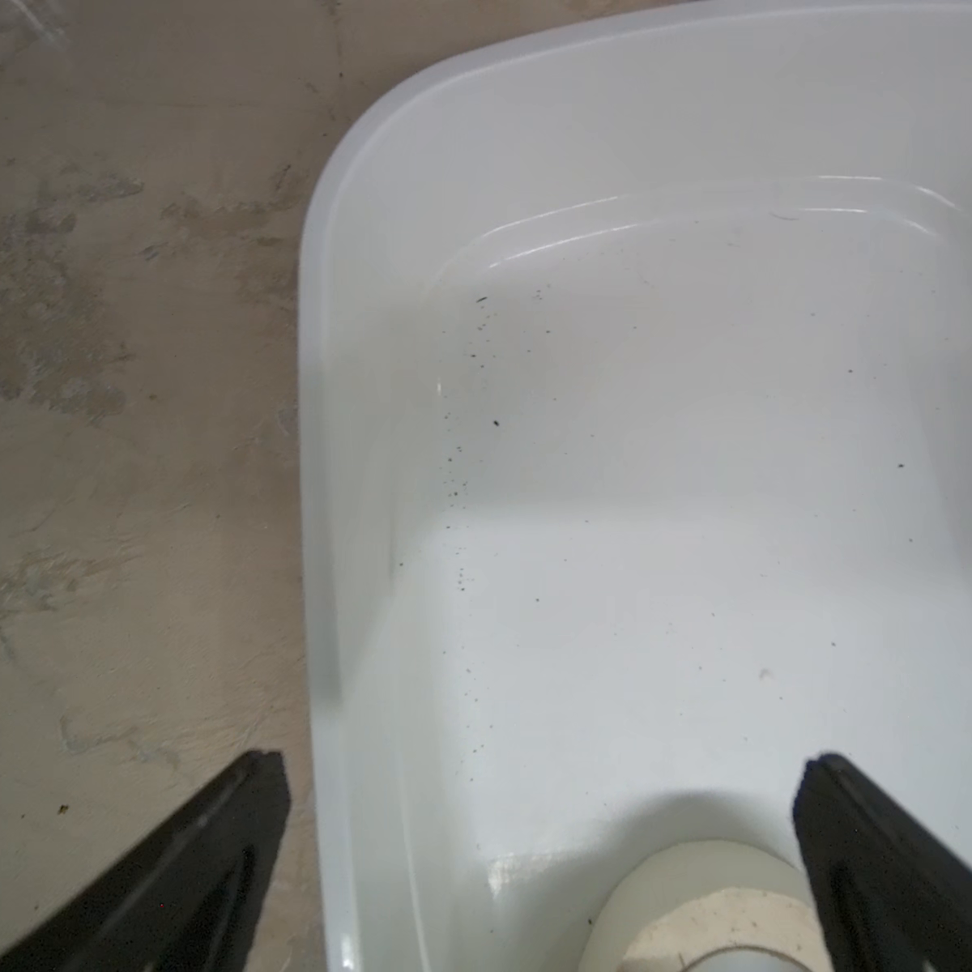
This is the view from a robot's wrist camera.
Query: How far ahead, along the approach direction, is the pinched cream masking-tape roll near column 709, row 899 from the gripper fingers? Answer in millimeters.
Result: Around 47mm forward.
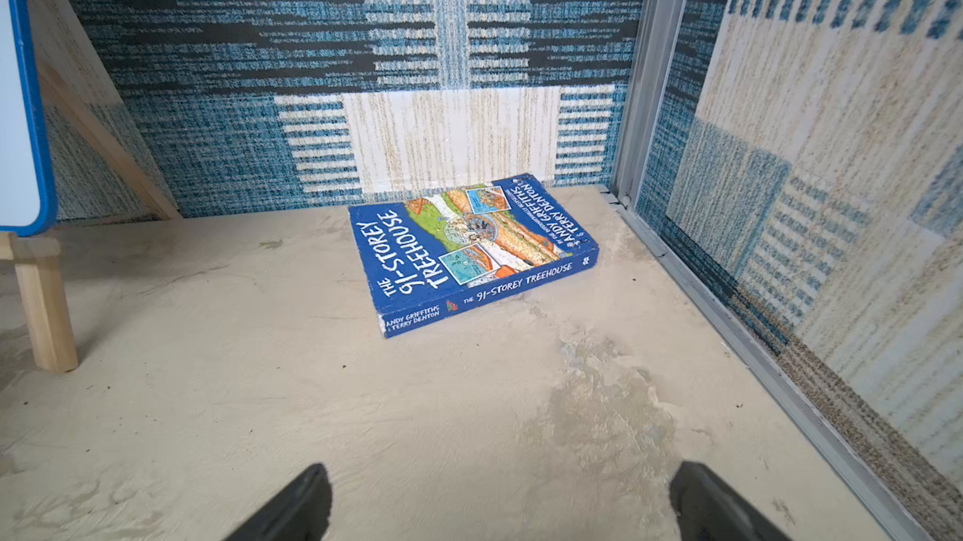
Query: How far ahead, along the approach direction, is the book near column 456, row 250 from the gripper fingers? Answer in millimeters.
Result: Around 228mm forward.
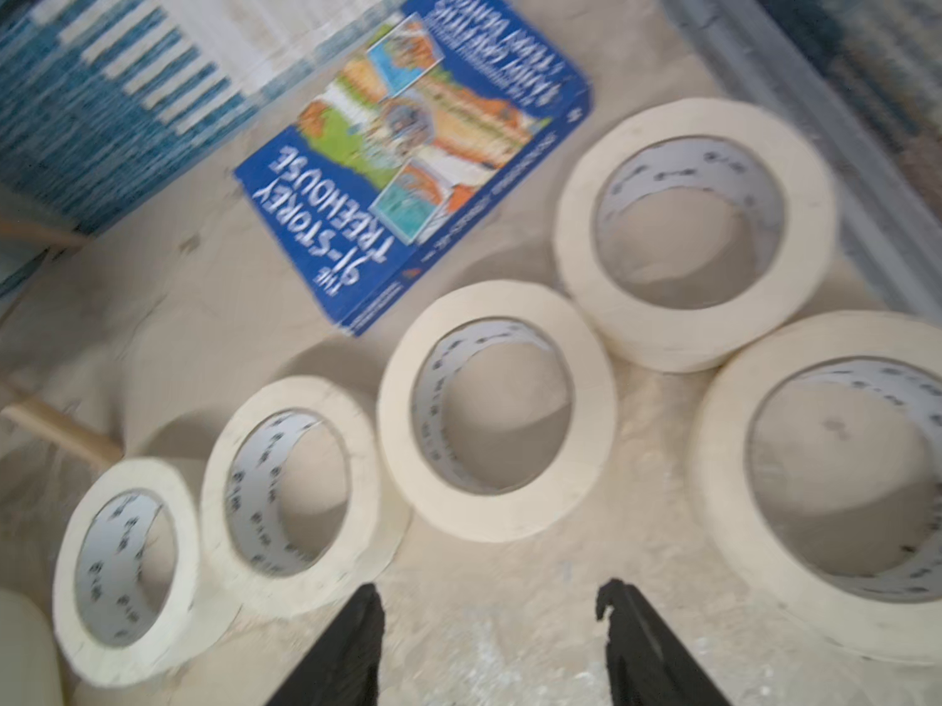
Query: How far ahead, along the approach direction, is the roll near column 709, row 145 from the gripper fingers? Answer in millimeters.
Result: Around 161mm forward.
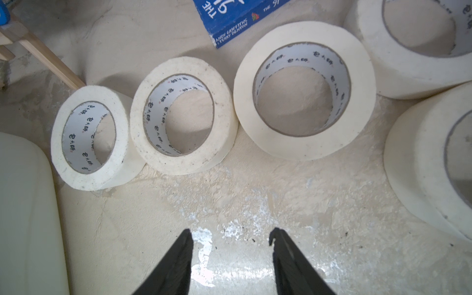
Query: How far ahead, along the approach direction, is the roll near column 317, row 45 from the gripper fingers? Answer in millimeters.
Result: Around 106mm forward.
